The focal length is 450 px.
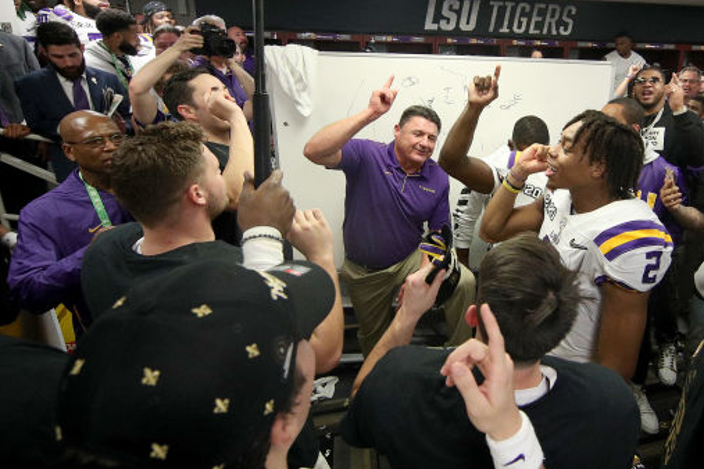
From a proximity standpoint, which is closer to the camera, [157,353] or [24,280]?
[157,353]

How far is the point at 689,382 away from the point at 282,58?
3.21 m

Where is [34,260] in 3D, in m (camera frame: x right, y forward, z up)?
(-1.04, 2.04, -0.06)

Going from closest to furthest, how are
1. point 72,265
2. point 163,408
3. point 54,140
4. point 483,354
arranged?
point 163,408
point 483,354
point 72,265
point 54,140

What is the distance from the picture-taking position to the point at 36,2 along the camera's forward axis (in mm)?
6580

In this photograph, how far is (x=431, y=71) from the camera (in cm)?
345

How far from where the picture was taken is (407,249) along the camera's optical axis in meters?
2.63

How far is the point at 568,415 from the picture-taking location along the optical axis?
3.16 ft

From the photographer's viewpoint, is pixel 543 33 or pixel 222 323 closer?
pixel 222 323

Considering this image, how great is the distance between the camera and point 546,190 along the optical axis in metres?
2.18

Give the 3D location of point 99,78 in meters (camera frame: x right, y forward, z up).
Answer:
(-1.76, 4.02, 1.24)

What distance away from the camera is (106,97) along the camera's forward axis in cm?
384

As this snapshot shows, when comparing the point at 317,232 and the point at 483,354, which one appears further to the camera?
the point at 317,232

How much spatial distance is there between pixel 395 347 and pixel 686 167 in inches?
111

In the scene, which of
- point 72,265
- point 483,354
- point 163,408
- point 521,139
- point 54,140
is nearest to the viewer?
point 163,408

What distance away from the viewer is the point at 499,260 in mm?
1002

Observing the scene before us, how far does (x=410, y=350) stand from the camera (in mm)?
1198

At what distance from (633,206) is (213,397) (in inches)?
59.2

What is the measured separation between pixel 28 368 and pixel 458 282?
6.07 feet

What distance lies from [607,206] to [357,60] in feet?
7.97

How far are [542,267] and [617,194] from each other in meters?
0.93

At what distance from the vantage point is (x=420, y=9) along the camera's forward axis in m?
7.53

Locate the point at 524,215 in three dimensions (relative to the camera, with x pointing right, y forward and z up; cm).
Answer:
(89, 211, 9)
